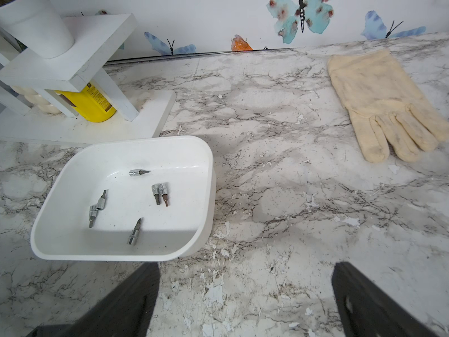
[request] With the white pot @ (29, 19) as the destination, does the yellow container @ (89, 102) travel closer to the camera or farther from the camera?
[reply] closer
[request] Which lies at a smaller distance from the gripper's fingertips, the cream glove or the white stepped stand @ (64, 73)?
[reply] white stepped stand
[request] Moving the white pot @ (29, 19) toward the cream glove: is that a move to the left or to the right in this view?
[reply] right
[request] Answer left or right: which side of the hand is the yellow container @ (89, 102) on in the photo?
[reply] left
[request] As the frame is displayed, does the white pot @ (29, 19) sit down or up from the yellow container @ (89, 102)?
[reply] up
